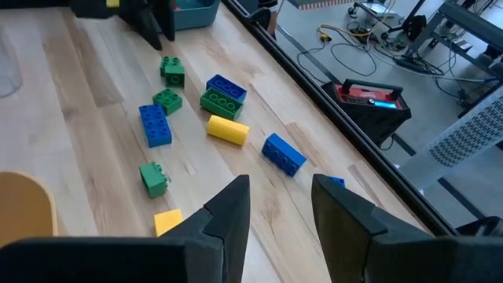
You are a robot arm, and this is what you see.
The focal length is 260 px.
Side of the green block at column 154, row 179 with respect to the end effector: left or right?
left

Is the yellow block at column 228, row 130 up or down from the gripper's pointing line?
down

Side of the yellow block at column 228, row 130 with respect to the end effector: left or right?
left

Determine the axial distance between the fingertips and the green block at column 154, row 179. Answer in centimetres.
17.3

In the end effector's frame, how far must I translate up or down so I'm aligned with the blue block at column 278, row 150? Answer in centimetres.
down by 8.6

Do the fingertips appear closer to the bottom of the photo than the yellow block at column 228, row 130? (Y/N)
Y

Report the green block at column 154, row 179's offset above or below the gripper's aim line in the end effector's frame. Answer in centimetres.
down by 9.2

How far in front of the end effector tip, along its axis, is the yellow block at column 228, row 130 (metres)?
0.270

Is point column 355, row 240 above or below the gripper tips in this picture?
below

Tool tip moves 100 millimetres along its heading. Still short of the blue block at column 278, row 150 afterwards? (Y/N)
Y

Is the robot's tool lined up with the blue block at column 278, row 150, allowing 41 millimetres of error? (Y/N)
N

